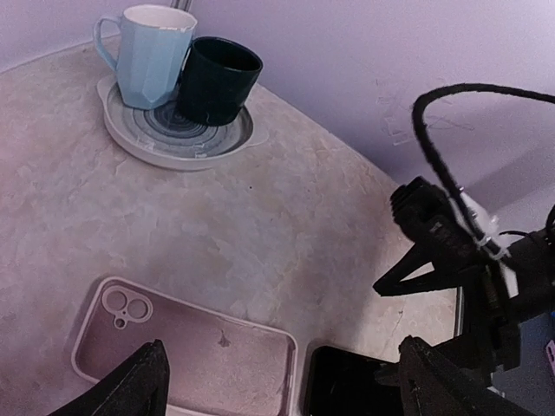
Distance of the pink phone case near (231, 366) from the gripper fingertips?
approx. 0.142 m
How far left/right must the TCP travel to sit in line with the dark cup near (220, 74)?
0.061 m to the left
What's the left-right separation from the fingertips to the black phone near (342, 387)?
0.055 m to the right
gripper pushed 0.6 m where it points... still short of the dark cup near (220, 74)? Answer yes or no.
no
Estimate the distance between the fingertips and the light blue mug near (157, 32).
approx. 0.292 m
